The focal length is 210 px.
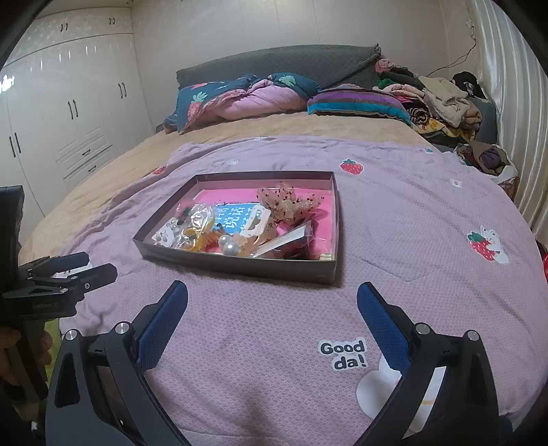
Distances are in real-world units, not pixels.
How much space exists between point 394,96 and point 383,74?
2.055ft

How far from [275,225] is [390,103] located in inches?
45.34

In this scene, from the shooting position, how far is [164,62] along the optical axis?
178.1cm

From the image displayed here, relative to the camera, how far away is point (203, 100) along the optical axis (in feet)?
3.751

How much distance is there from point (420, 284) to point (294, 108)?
1.325 meters

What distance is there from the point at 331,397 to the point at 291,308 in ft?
0.346

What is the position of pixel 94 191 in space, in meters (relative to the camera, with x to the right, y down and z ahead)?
(-0.802, -0.152, 0.690)

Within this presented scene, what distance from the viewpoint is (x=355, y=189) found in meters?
0.383

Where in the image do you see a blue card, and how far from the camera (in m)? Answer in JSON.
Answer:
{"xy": [236, 220], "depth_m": 0.348}

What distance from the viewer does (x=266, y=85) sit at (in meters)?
1.201

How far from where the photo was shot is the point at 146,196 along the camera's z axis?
473 mm

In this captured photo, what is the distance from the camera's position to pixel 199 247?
287 mm

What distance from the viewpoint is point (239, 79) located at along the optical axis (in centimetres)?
120.6

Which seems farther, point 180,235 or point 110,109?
point 110,109

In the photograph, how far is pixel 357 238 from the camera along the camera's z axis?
282 millimetres

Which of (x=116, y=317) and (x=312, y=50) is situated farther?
(x=312, y=50)

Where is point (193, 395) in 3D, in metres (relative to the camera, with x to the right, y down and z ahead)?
(-0.075, 0.161, 0.141)

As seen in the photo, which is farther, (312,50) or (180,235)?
(312,50)
